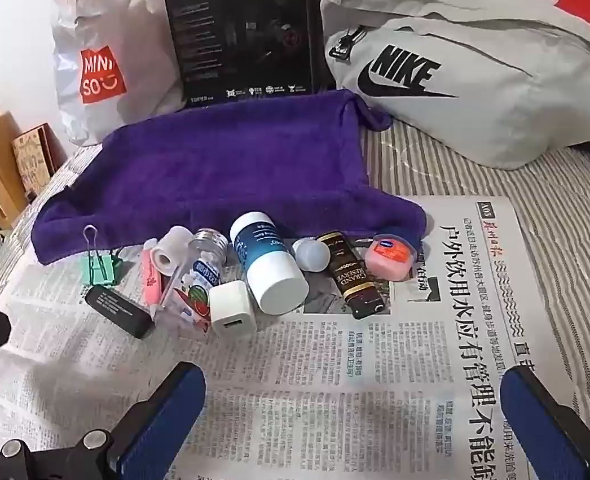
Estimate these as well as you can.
how far away is the point at (307, 246) from the camera in this shot
I need it in inches. 10 inches
In three-dimensional space, how far apart are the point at (159, 108) and the point at (67, 355) in inches? 16 inches
How far does the point at (67, 355) lie from the point of view of this shot in inches? 9 inches
